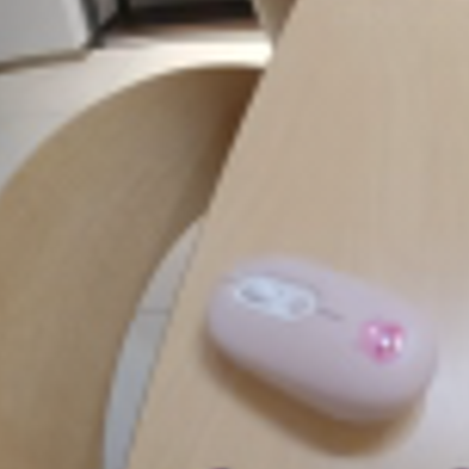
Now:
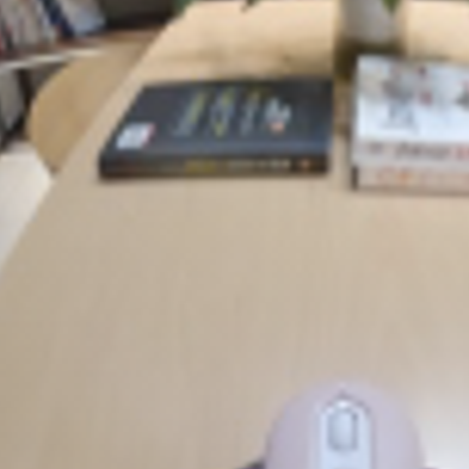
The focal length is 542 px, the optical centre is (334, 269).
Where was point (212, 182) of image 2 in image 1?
out of view
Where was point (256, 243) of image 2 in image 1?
out of view
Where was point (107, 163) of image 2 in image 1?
out of view
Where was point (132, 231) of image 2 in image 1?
[429, 18]
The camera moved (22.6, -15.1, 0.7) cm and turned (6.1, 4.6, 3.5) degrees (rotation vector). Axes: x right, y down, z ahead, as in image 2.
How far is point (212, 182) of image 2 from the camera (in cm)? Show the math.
In image 1: out of view, so can't triangulate
Estimated depth ≈ 53.5 cm
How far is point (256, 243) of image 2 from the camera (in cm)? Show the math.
In image 1: out of view, so can't triangulate
Estimated depth ≈ 46.9 cm
